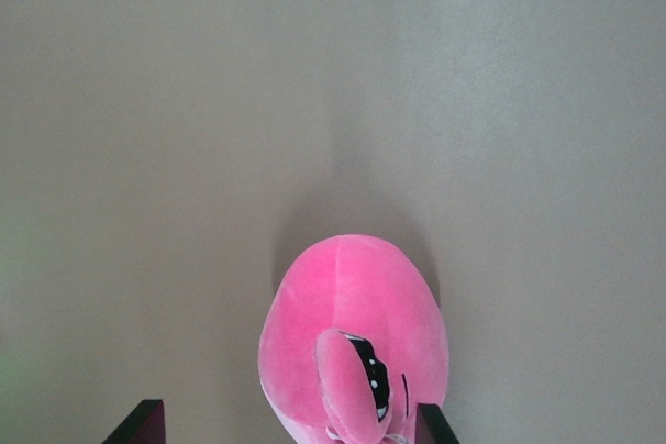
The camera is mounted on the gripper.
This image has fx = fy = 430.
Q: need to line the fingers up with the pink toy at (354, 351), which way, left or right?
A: right
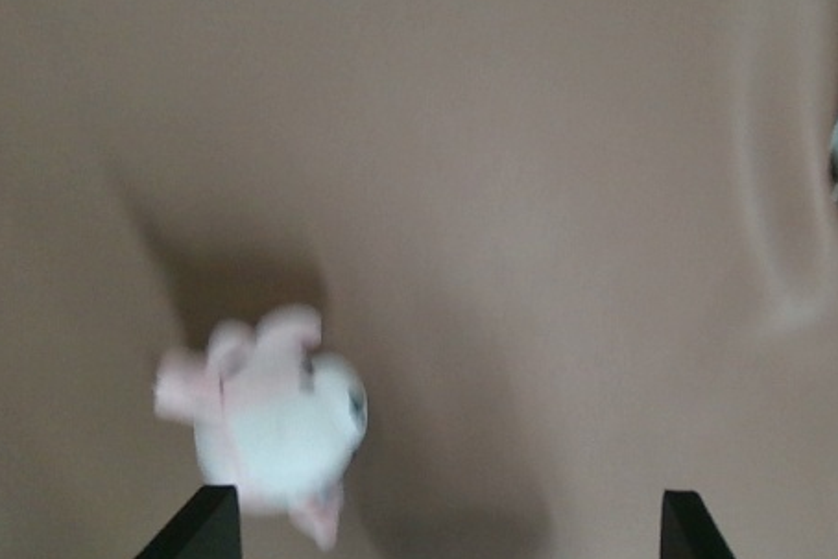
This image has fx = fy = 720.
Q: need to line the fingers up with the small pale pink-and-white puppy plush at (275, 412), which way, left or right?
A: left
